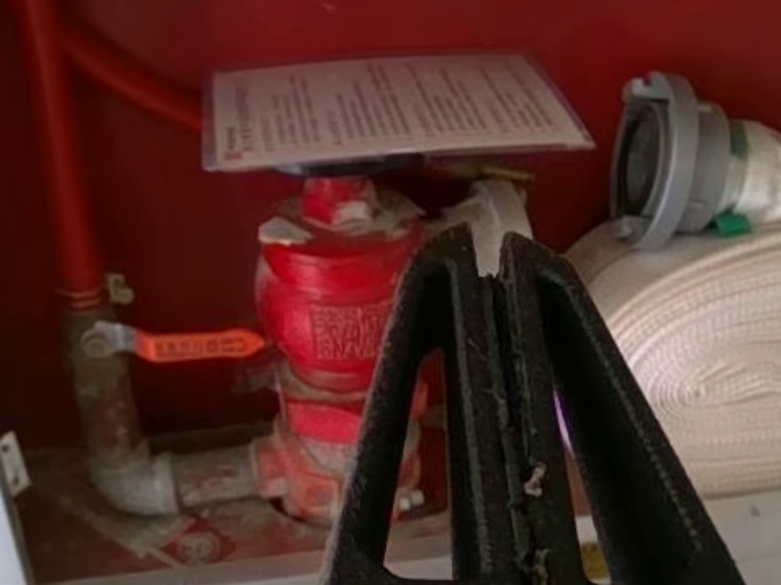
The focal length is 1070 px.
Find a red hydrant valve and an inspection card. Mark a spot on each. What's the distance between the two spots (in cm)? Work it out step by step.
Red hydrant valve: at (326, 308), depth ≈ 61.1 cm
Inspection card: at (383, 108), depth ≈ 58.7 cm
Offset in the image plane ≈ 11.5 cm
Depth offset = 61.1 - 58.7 = 2.4 cm
Distance = √(offset in the image plane² + depth offset²) = √(11.5² + 2.4²) = 11.7 cm
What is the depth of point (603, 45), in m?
0.69
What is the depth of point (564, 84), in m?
0.69
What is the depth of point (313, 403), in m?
0.66
